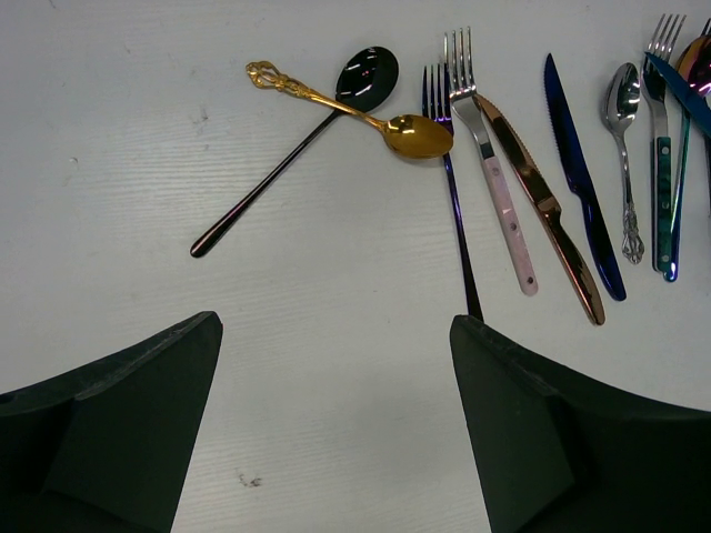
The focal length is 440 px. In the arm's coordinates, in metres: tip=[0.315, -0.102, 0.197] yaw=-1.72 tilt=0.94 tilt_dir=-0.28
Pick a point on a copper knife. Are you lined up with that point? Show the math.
Copper knife: at (547, 205)
Going straight down, the gripper lands at: (302, 307)
Error right in the image ~ 0.197 m
Error up in the image ~ 0.082 m
Image right, in the arm's axes = (cos(yaw), sin(yaw)) = (cos(-1.72), sin(-1.72)) = (-0.149, -0.989)
Image up, in the arm's axes = (-sin(yaw), cos(yaw)) = (0.989, -0.149)
Move = error right * image right + error up * image up = 0.197 * (-0.149, -0.989) + 0.082 * (0.989, -0.149) = (0.052, -0.207) m
New position = tip + move = (0.315, -0.102) + (0.052, -0.207) = (0.367, -0.309) m
Length of the move = sqrt(0.052**2 + (-0.207)**2) = 0.213 m
Lined up (within 0.02 m)? 0.213 >= 0.02, so no
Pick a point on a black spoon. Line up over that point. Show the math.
Black spoon: at (369, 77)
Going straight down, the gripper lands at: (302, 307)
Error right in the image ~ 0.045 m
Error up in the image ~ 0.169 m
Image right, in the arm's axes = (cos(yaw), sin(yaw)) = (cos(-1.72), sin(-1.72)) = (-0.149, -0.989)
Image up, in the arm's axes = (-sin(yaw), cos(yaw)) = (0.989, -0.149)
Move = error right * image right + error up * image up = 0.045 * (-0.149, -0.989) + 0.169 * (0.989, -0.149) = (0.160, -0.070) m
New position = tip + move = (0.315, -0.102) + (0.160, -0.070) = (0.475, -0.172) m
Length of the move = sqrt(0.160**2 + (-0.070)**2) = 0.175 m
Lined up before moving (within 0.02 m)? 0.175 >= 0.02, so no
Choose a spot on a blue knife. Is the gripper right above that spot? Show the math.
Blue knife: at (579, 178)
Going straight down, the gripper lands at: (302, 307)
Error right in the image ~ 0.227 m
Error up in the image ~ 0.106 m
Image right, in the arm's axes = (cos(yaw), sin(yaw)) = (cos(-1.72), sin(-1.72)) = (-0.149, -0.989)
Image up, in the arm's axes = (-sin(yaw), cos(yaw)) = (0.989, -0.149)
Move = error right * image right + error up * image up = 0.227 * (-0.149, -0.989) + 0.106 * (0.989, -0.149) = (0.071, -0.240) m
New position = tip + move = (0.315, -0.102) + (0.071, -0.240) = (0.386, -0.342) m
Length of the move = sqrt(0.071**2 + (-0.240)**2) = 0.250 m
Lined up (within 0.02 m)? 0.250 >= 0.02, so no
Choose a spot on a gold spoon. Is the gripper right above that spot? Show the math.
Gold spoon: at (413, 136)
Going straight down, the gripper lands at: (302, 307)
Error right in the image ~ 0.080 m
Error up in the image ~ 0.127 m
Image right, in the arm's axes = (cos(yaw), sin(yaw)) = (cos(-1.72), sin(-1.72)) = (-0.149, -0.989)
Image up, in the arm's axes = (-sin(yaw), cos(yaw)) = (0.989, -0.149)
Move = error right * image right + error up * image up = 0.080 * (-0.149, -0.989) + 0.127 * (0.989, -0.149) = (0.114, -0.098) m
New position = tip + move = (0.315, -0.102) + (0.114, -0.098) = (0.429, -0.200) m
Length of the move = sqrt(0.114**2 + (-0.098)**2) = 0.150 m
Lined up (within 0.02 m)? 0.150 >= 0.02, so no
